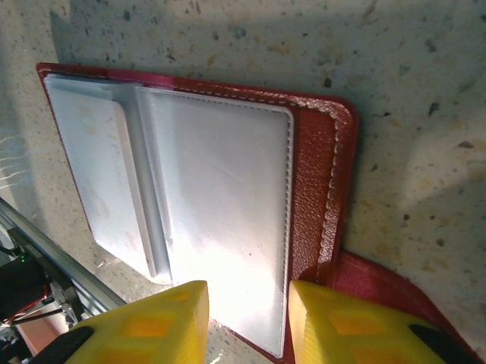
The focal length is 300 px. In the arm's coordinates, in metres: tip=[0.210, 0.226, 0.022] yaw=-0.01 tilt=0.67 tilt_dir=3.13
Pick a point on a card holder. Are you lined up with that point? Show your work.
Card holder: pixel (313, 190)
Going straight down, the gripper lands at: (262, 281)
Gap right in the picture ~ 0.015 m
Gap up in the picture ~ 0.038 m
Picture right, in the arm's axes = (cos(yaw), sin(yaw)) = (cos(-0.01), sin(-0.01)) = (1.000, -0.010)
Picture up, in the arm's axes = (-sin(yaw), cos(yaw)) = (0.010, 1.000)
Move = gap right * picture right + gap up * picture up = 0.015 * (1.000, -0.010) + 0.038 * (0.010, 1.000) = (0.015, 0.038) m
New position = tip + move = (0.210, 0.226) + (0.015, 0.038) = (0.225, 0.264) m
Length of the move = sqrt(0.015**2 + 0.038**2) = 0.041 m
Lined up (within 0.02 m)? 0.041 >= 0.02, so no
